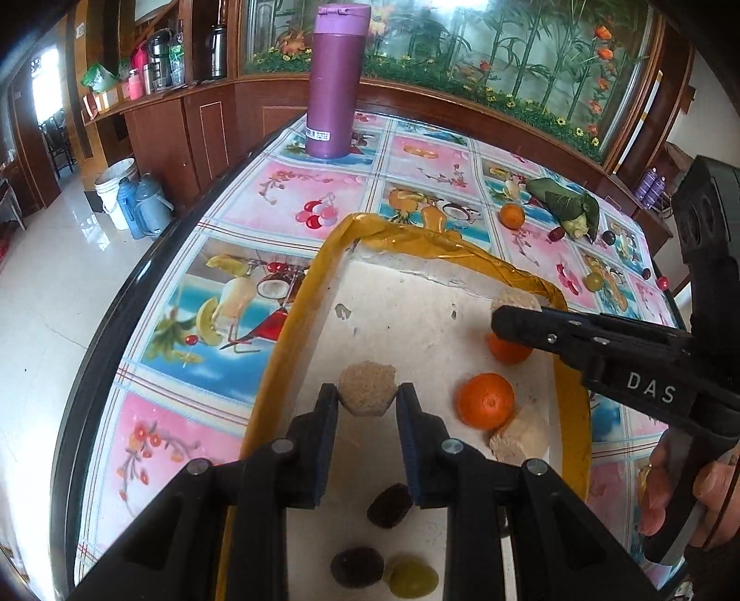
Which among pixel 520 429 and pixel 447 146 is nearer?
pixel 520 429

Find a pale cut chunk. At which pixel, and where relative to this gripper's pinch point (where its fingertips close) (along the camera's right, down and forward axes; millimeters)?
(521, 439), offset (86, 32, 0)

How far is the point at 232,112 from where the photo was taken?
925 mm

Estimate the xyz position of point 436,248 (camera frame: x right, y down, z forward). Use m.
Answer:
(0.052, -0.051, 0.198)

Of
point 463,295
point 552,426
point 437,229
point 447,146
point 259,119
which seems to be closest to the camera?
point 552,426

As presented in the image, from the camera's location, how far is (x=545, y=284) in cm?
19.6

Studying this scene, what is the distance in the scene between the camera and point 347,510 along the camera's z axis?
12.8cm

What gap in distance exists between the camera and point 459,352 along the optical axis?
0.633ft

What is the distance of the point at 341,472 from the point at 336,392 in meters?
0.060

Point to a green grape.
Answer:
[412,577]

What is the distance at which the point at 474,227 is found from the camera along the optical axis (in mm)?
284

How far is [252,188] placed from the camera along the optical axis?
0.263 m

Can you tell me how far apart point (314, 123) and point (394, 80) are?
91.9 centimetres

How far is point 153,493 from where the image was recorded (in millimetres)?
110

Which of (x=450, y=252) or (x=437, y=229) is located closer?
(x=450, y=252)

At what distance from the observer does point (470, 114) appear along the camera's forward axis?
0.865 meters

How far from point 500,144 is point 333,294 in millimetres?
1205

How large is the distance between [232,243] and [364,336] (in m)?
0.141

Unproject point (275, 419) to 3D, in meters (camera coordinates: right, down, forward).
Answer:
(-0.043, 0.048, 0.125)
